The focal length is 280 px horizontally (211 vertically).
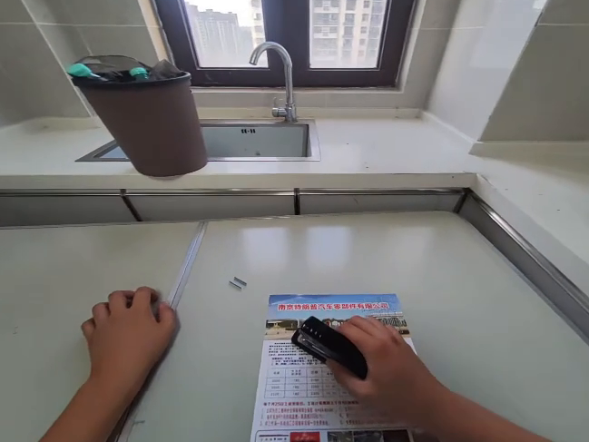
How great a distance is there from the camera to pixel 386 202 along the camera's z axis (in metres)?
0.709

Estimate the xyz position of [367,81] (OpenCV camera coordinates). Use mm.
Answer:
(274, -691, 972)

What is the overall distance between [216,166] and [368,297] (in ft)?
1.618

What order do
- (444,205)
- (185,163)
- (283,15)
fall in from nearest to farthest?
1. (185,163)
2. (444,205)
3. (283,15)

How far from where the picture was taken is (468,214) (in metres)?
0.692

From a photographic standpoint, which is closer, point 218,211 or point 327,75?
point 218,211

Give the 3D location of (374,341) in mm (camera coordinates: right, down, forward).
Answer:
(96, 189, 355)

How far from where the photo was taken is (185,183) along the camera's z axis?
0.657 m

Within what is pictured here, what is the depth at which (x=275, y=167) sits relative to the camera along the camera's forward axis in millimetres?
673

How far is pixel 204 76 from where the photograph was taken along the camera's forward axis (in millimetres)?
978

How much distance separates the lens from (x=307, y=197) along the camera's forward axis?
713 mm

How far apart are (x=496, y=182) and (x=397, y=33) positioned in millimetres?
782

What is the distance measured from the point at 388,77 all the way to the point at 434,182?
0.660 metres

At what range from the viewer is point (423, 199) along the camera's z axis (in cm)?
70.7

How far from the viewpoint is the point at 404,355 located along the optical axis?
346mm

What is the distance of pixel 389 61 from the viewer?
91.4 cm

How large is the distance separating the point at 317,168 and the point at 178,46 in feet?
2.723

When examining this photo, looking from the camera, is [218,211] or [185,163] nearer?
[185,163]

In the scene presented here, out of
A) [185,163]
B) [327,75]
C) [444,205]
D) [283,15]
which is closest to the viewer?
[185,163]

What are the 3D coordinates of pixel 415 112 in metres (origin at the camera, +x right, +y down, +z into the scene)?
(0.452, -0.540, 0.979)

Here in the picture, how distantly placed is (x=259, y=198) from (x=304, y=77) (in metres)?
0.697

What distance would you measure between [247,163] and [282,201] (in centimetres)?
15.4
